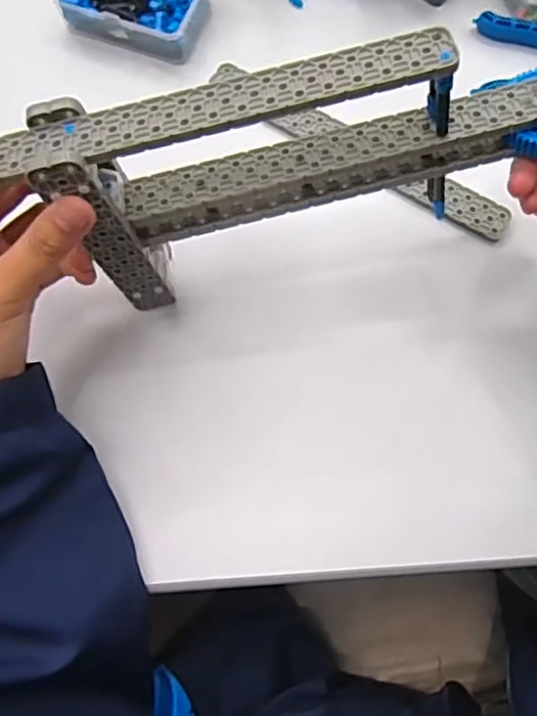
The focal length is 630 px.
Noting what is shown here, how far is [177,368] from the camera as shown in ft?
1.287

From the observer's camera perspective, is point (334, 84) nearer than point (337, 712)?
Yes

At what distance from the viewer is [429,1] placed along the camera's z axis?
457 millimetres

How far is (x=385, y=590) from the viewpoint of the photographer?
476mm

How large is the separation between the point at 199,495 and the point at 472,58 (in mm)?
361

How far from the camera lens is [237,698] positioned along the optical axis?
0.439 metres

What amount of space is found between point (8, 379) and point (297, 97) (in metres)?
0.185

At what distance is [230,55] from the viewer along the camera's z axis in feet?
1.479

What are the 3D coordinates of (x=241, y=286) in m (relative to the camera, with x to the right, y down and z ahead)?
(-0.016, -0.045, 0.400)

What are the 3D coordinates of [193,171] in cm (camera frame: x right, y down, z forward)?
(-3.7, -9.4, 32.0)

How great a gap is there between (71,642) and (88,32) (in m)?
0.395

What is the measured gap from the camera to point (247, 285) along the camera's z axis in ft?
1.313

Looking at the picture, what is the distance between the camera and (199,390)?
392mm

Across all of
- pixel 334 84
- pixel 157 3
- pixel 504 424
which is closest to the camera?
pixel 334 84

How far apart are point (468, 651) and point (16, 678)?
31.6 centimetres

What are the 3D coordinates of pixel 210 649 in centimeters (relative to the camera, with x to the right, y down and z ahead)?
(-3.9, 20.0, 44.8)

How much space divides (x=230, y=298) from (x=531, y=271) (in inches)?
7.64

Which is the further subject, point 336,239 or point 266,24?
point 266,24

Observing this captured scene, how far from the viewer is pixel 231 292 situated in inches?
15.74

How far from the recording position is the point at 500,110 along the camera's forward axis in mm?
295

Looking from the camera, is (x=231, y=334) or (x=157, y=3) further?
(x=157, y=3)

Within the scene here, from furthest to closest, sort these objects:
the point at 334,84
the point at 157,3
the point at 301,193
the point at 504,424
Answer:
the point at 157,3 → the point at 504,424 → the point at 301,193 → the point at 334,84

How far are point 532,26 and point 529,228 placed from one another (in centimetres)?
15.8
